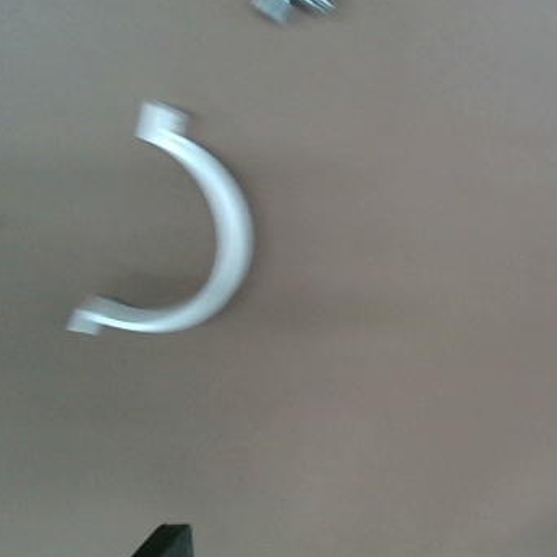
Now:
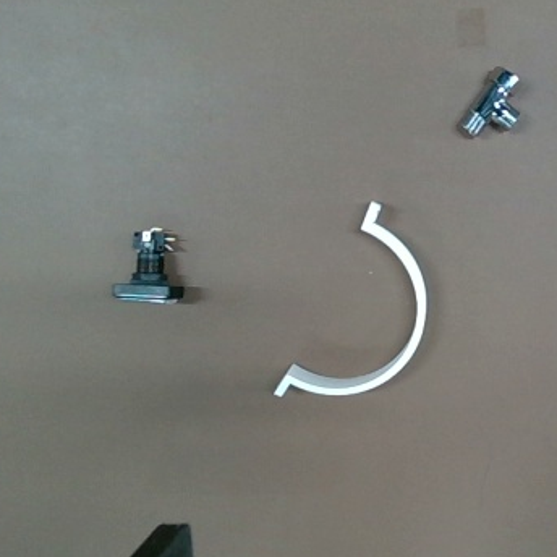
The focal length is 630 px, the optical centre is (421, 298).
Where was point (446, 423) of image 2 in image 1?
[280, 356]
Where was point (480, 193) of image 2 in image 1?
[293, 92]
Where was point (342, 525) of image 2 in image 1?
[180, 464]
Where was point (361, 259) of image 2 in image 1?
[162, 173]
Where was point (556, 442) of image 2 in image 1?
[403, 374]
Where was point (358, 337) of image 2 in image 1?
[170, 264]
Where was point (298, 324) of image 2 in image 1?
[99, 251]
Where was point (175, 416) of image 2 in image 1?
out of view
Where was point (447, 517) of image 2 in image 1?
[292, 453]
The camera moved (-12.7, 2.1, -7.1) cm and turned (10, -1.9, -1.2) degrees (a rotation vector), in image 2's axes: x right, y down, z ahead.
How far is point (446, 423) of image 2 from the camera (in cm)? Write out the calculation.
In image 1: (280, 356)
Lens distortion: small
Without the rotation = (280, 356) rotated by (-10, 1.9, 1.2) degrees = (295, 466)
Parallax in x = 295 - 446 = -151 px
Pixels from centre = 295 - 421 = -126 px
Depth = (focal length * move right - pixels from centre * move ahead) / parallax = (630 * (-12.7) - (-126) * (-7.1)) / (-151) = (-8001 - 894.6) / (-151) = -8895.6 / (-151) = 58.9 cm
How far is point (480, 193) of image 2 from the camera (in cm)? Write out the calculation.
In image 1: (293, 92)
Lens distortion: small
Without the rotation = (293, 92) rotated by (-10, 1.9, 1.2) degrees = (322, 207)
Parallax in x = 322 - 480 = -158 px
Pixels from centre = 322 - 421 = -99 px
Depth = (focal length * move right - pixels from centre * move ahead) / parallax = (630 * (-12.7) - (-99) * (-7.1)) / (-158) = (-8001 - 702.9) / (-158) = -8703.9 / (-158) = 55.1 cm
